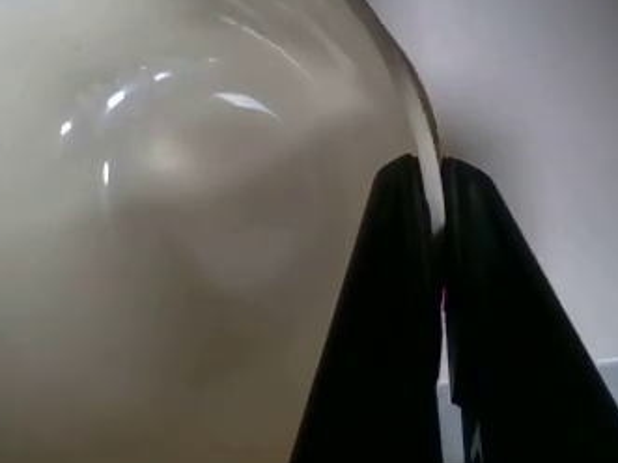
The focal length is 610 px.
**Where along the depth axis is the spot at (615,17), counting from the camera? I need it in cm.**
Around 19.1 centimetres

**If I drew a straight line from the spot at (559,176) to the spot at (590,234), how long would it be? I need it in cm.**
Around 2.2 centimetres

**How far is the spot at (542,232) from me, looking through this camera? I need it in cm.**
Around 19.5 centimetres

